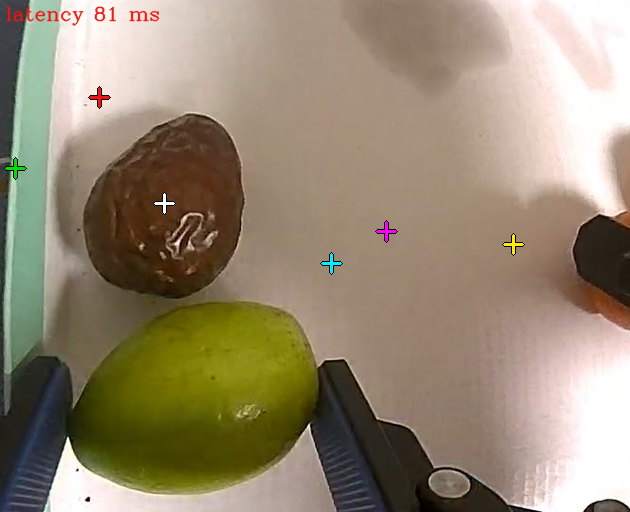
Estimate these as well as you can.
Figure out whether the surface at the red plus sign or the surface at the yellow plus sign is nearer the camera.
The surface at the red plus sign.
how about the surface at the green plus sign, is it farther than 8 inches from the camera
No.
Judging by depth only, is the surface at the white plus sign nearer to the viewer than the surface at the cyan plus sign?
Yes.
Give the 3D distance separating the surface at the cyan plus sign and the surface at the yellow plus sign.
2.3 inches.
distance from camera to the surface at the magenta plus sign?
6.1 inches.
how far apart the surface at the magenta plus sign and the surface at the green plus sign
3.7 inches.
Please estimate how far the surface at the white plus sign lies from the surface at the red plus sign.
1.9 inches.
